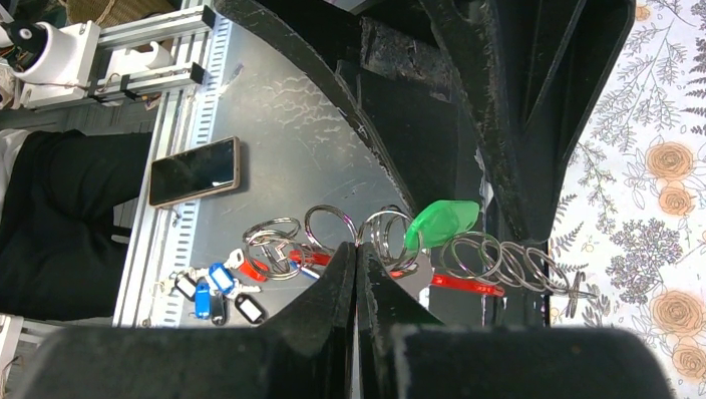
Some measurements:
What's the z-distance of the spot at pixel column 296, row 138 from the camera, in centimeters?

59.8 cm

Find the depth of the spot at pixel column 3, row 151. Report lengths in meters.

0.857 m

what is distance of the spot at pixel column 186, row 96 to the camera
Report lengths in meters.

0.706 m

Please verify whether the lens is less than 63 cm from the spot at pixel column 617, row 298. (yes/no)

Yes

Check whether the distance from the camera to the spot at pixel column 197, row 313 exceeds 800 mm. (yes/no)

No

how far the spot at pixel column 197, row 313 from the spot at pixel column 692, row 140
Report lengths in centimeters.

60.2 cm

